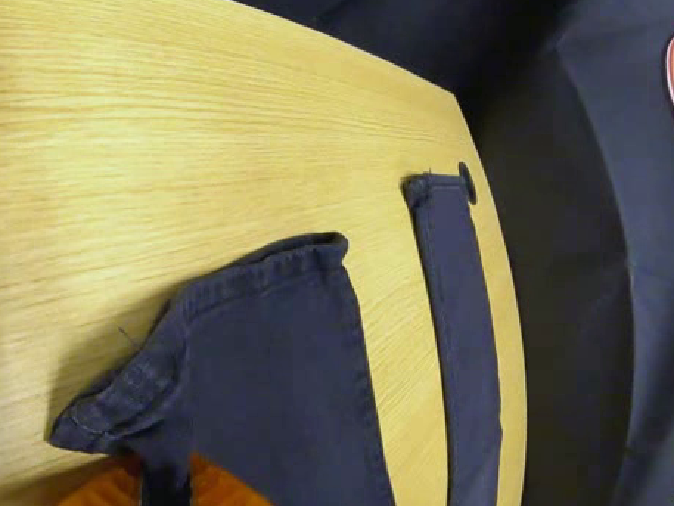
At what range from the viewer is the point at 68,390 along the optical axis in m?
0.12

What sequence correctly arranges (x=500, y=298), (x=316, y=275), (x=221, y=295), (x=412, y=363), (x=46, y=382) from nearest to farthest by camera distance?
(x=46, y=382), (x=221, y=295), (x=316, y=275), (x=412, y=363), (x=500, y=298)

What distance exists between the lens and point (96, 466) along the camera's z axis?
0.398 ft

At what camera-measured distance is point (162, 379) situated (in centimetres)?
14.5

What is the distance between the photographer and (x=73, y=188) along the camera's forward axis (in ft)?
0.46

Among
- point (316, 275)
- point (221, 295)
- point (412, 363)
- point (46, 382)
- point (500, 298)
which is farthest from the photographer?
point (500, 298)

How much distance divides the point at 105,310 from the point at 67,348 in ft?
0.07

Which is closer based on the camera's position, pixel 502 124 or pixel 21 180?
pixel 21 180

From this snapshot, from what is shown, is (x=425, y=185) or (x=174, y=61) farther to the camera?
(x=425, y=185)

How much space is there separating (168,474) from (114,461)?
0.065 ft

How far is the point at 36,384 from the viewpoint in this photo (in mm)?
115

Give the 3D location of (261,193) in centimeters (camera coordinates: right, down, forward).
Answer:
(-3.6, -3.3, 22.8)

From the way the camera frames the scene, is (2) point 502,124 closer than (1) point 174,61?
No

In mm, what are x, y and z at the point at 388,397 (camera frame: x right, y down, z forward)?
(39, 106, 300)

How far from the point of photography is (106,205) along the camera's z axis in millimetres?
151

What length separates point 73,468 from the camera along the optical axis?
4.54 inches

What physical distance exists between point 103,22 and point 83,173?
0.09 metres

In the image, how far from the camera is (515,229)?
720 millimetres

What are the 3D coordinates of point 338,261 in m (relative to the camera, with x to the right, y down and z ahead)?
(0.001, 0.005, 0.254)

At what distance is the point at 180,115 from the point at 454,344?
1.045 ft

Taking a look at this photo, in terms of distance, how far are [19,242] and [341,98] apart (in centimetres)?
27.2

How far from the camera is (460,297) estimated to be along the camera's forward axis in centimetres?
43.7

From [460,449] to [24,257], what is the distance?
40.8 centimetres
